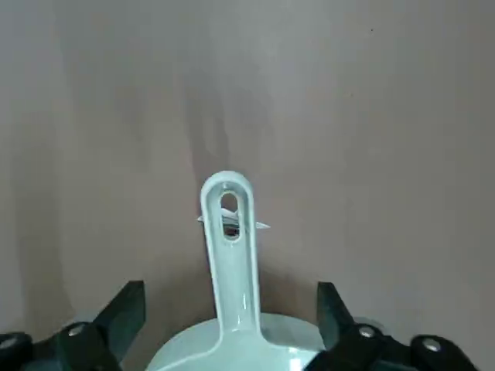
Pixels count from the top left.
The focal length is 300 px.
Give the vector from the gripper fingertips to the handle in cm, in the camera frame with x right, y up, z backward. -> (-0.4, 0.6, -5.0)
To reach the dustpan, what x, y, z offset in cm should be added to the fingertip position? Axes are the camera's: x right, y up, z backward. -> (0.6, -6.1, -6.7)
